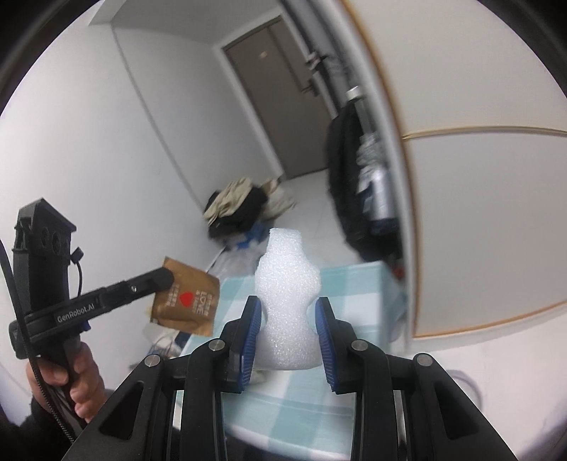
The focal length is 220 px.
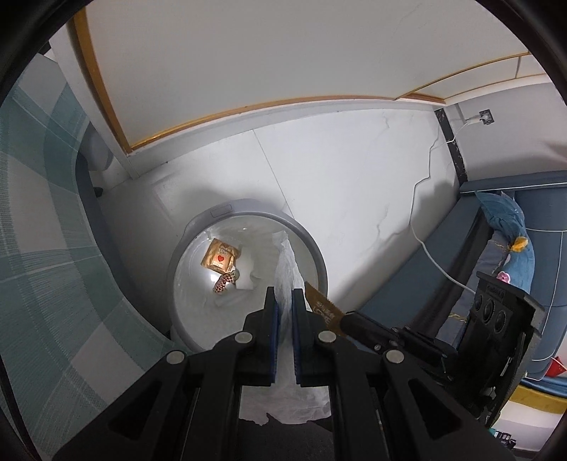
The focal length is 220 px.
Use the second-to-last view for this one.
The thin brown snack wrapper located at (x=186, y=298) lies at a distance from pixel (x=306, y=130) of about 2515 millimetres.
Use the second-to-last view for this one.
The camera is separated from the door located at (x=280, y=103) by 2120 millimetres.
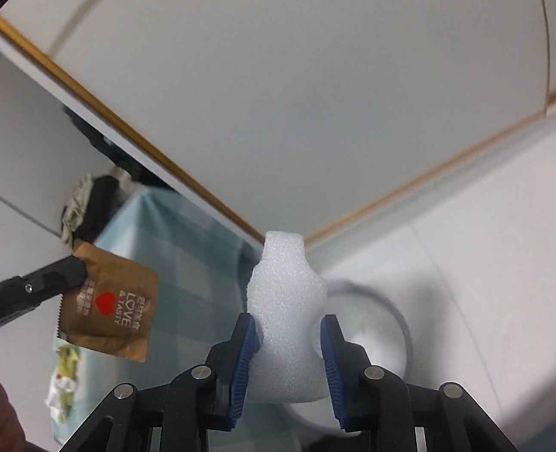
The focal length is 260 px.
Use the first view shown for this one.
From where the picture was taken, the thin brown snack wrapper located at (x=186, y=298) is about 174 millimetres away.
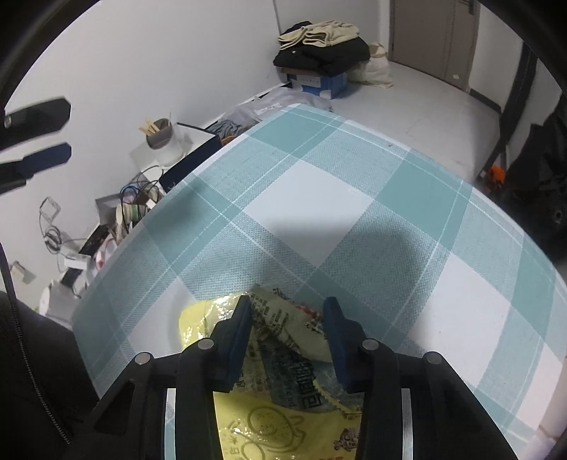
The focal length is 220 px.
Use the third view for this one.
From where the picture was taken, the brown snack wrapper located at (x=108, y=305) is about 130 millimetres away.
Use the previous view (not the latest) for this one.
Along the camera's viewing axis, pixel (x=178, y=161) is 339 millimetres out.
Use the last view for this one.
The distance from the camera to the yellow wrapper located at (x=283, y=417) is 88 millimetres.
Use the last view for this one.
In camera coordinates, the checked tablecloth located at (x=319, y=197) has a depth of 160 millimetres.
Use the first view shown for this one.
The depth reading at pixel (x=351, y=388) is 63 millimetres.
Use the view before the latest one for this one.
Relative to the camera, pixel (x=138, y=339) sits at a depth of 139 millimetres.
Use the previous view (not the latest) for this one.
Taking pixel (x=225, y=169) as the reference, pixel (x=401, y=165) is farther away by 60 millimetres.
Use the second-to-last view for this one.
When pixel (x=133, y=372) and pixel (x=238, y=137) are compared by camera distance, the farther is pixel (x=238, y=137).
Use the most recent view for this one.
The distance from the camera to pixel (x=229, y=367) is 68 millimetres.
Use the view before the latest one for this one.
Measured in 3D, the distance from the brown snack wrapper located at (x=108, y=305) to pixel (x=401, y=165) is 465 millimetres.
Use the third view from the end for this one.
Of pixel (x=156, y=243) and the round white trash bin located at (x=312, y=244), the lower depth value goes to the round white trash bin located at (x=312, y=244).
